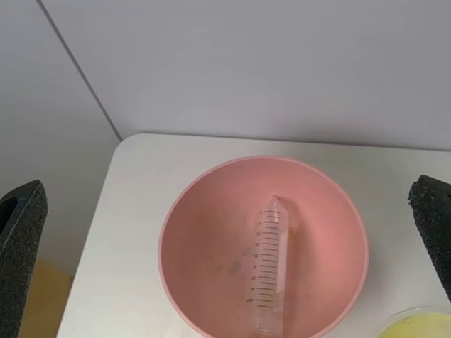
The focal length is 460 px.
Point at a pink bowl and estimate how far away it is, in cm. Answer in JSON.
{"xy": [207, 239], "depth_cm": 39.2}
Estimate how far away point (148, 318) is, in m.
0.407
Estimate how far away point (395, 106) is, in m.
0.373
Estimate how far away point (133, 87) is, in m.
0.417
